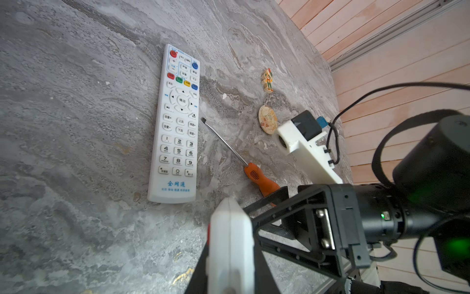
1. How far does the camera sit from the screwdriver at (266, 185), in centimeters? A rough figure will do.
The depth is 26 cm.
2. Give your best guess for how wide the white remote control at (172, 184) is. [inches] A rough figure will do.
2 in
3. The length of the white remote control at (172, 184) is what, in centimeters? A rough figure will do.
Estimated 18 cm.
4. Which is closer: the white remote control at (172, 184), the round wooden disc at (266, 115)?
I'd say the white remote control.
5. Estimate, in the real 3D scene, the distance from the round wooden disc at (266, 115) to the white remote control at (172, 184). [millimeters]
Best guess: 231 mm.
